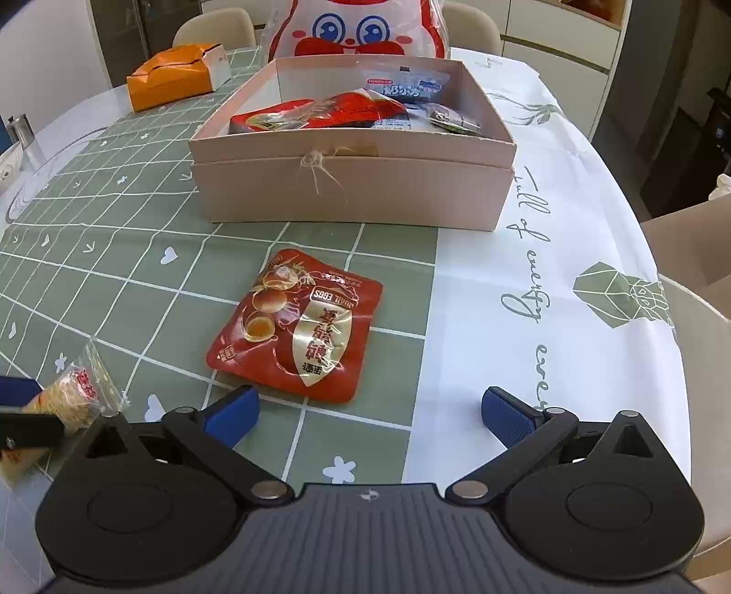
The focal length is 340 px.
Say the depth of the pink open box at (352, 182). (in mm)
190 mm
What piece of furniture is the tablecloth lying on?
A table
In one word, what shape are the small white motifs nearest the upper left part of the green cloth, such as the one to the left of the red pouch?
Heart
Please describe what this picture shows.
A black two-fingered gripper is positioned over a table with a green and white cloth, on which there are a red food pouch, an open pink box holding packets, and other packaged items.
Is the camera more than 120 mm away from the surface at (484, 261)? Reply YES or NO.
YES
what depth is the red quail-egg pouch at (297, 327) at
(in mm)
152 mm
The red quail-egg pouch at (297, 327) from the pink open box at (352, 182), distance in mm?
93 mm
